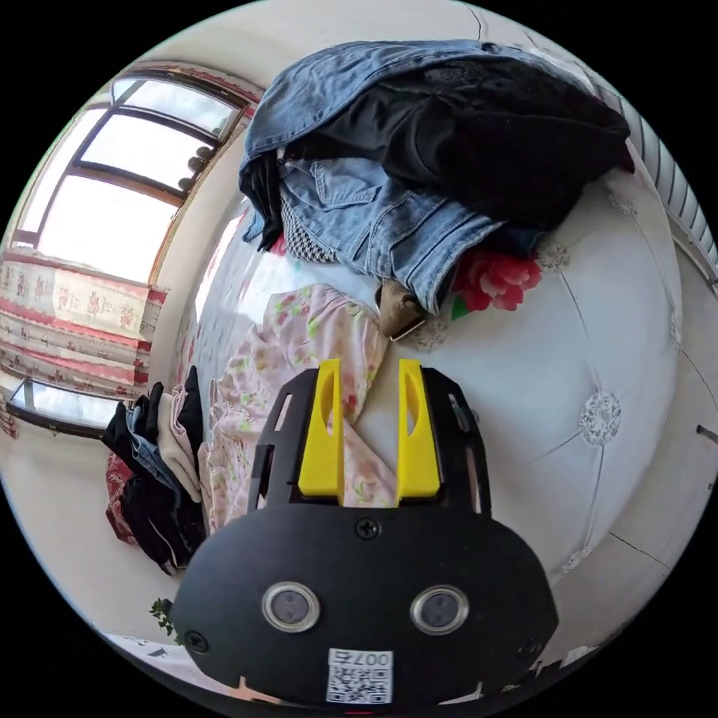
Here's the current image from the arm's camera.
closest to lens, the spot at [238, 265] or the spot at [444, 342]: the spot at [444, 342]
the spot at [391, 397] depth: 22.5 centimetres
the spot at [526, 447] camera range: 13.2 centimetres
